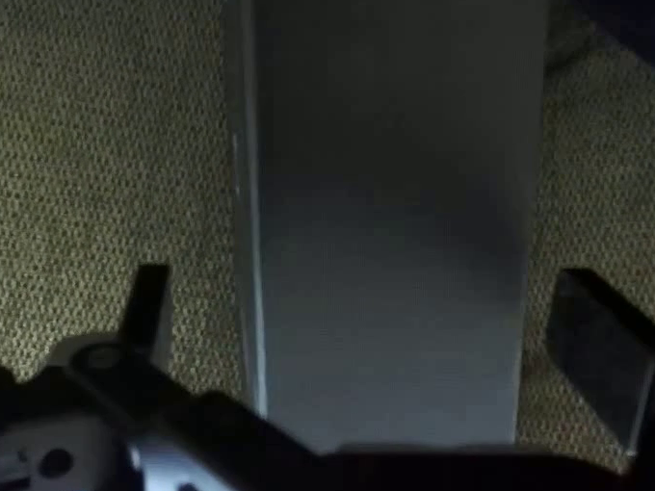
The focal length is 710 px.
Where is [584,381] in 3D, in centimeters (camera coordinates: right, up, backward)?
(5.2, -2.8, -15.6)

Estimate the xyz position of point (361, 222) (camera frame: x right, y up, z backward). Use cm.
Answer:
(0.8, 0.5, -16.9)

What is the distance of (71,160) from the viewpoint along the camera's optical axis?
255 millimetres

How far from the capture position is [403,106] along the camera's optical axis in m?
0.159

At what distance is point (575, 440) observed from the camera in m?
0.293

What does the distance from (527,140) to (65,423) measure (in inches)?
4.58

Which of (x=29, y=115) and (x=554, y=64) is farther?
(x=554, y=64)

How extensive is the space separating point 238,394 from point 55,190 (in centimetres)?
10.4

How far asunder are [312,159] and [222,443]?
0.086 meters

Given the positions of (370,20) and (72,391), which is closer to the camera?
(72,391)

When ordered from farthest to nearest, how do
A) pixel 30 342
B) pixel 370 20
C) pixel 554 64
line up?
pixel 554 64 → pixel 30 342 → pixel 370 20

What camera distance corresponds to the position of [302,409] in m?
0.188

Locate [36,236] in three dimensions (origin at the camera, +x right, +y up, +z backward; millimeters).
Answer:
(-108, 3, -251)

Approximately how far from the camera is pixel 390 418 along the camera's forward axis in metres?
0.193

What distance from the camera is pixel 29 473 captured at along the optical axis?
0.356ft

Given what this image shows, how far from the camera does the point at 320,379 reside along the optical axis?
0.185 meters

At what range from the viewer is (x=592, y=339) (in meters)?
0.152

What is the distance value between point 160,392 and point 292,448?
0.079 feet

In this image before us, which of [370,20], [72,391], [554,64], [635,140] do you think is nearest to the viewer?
[72,391]

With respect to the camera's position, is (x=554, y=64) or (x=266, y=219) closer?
(x=266, y=219)

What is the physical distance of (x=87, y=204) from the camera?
0.255 metres

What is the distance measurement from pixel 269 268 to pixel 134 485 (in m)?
0.075
